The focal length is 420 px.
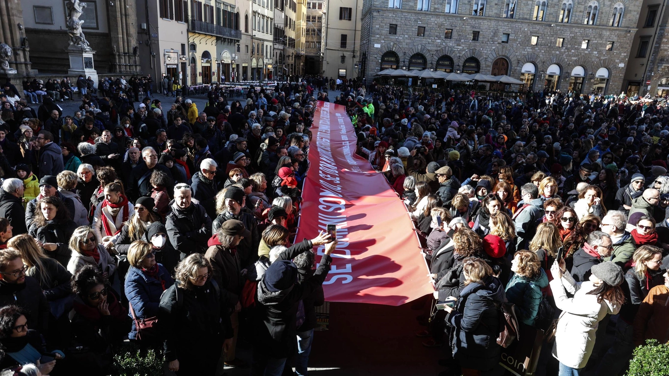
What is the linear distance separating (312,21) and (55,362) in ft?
256

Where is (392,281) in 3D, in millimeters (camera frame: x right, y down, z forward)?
(637, 1025, 4582)

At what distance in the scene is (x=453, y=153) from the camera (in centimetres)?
821

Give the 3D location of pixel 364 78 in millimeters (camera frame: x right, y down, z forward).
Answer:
(3069, -11260, 43031)

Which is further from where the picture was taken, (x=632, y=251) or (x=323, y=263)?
(x=632, y=251)

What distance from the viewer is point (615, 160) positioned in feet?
30.4

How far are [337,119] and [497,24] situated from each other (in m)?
30.5

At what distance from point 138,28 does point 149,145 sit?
24408mm

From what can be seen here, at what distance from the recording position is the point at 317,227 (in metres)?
5.85

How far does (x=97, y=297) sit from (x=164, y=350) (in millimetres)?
640

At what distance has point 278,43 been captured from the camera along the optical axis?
57.1 metres

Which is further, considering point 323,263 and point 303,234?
point 303,234

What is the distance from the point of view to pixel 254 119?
11.7 meters

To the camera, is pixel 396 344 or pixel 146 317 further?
pixel 396 344

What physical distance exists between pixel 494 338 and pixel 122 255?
3634 mm

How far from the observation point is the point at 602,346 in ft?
14.9

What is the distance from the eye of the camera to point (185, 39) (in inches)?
1270

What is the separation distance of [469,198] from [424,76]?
88.4ft

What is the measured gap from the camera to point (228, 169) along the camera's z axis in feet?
21.4

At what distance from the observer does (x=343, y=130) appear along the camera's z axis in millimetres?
14781

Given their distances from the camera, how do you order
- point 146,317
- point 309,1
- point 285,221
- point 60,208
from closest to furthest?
point 146,317 → point 60,208 → point 285,221 → point 309,1

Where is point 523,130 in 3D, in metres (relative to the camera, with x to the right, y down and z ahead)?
(5.40, -1.63, 11.94)

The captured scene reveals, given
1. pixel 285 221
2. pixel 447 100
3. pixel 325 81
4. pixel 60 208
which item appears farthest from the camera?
pixel 325 81
